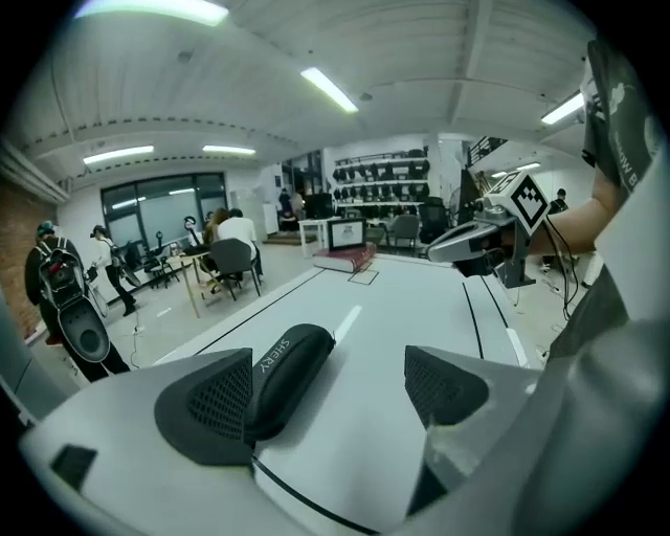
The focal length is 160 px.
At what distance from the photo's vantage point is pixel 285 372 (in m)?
0.152

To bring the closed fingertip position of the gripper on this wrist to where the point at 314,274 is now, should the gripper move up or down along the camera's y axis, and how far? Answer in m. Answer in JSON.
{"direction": "up", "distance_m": 0.033}

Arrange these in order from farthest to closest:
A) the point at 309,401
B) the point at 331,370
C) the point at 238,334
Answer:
the point at 238,334 → the point at 331,370 → the point at 309,401

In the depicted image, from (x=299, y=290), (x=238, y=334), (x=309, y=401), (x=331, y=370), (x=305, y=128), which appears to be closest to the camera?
(x=309, y=401)

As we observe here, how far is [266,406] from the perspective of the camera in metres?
0.119

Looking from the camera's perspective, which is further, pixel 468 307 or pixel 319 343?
pixel 468 307

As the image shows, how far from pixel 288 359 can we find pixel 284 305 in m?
0.211

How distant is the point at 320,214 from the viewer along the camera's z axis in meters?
3.012

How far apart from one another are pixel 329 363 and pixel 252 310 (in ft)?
0.769

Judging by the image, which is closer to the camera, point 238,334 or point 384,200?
point 238,334

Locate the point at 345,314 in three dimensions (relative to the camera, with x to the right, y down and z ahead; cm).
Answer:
(2.4, 9.5, 31.9)

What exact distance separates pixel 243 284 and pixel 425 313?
2628 millimetres

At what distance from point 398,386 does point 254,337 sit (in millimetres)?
254

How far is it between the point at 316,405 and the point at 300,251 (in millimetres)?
3835

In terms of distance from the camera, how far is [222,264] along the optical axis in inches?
60.77

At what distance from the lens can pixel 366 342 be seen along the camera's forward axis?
0.806 ft

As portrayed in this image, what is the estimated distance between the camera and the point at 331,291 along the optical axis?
0.409 meters

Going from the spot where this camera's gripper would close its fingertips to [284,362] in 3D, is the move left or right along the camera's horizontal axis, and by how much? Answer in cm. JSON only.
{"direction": "left", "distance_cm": 6.5}

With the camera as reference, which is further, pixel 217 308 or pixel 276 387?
pixel 217 308

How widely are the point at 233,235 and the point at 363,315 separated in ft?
6.524

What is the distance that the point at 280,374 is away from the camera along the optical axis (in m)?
0.149

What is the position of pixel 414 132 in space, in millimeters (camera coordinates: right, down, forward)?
(1757, -3010, 2618)

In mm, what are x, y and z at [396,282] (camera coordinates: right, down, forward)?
(175, 38, 427)

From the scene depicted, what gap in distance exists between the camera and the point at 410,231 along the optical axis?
100.28 inches

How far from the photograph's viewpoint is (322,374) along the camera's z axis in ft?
0.647

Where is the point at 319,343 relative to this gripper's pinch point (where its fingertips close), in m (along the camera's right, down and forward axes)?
(-0.027, 0.047, 0.087)

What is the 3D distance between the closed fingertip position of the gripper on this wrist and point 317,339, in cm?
10.2
